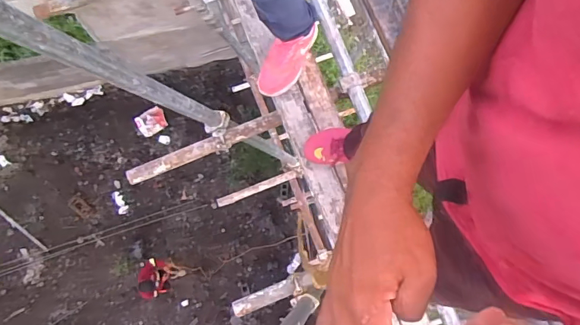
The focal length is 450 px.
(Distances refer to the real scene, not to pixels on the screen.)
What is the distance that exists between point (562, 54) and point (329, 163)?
3.722 ft

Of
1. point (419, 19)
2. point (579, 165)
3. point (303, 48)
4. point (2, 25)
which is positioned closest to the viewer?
point (579, 165)

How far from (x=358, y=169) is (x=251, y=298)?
3.781 feet

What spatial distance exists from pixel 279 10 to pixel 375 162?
3.054ft

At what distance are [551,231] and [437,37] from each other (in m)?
0.159

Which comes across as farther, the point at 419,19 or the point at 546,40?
the point at 419,19

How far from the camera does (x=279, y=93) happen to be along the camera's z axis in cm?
144.6

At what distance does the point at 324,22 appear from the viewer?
5.019 feet

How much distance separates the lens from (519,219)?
1.153 feet

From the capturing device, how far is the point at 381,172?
339 millimetres

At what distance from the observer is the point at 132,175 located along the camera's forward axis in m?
1.461

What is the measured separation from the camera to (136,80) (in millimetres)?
976

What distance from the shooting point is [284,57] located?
4.644 feet

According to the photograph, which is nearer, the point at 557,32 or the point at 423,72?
the point at 557,32

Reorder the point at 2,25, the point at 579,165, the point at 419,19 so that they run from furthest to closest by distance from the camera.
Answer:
1. the point at 2,25
2. the point at 419,19
3. the point at 579,165

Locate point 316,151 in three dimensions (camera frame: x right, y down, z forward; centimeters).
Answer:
(8.1, -3.4, 138.6)

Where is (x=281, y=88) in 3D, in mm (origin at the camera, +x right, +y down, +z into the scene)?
(-25, -235, 1444)

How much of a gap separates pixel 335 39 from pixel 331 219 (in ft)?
1.915

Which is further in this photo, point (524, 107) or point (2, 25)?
point (2, 25)

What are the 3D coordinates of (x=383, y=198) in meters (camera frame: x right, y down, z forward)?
(0.068, 0.027, 0.334)

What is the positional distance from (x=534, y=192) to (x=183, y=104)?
1.053m

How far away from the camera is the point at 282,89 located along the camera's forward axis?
1.445 metres

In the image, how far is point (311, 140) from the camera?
138.9 cm
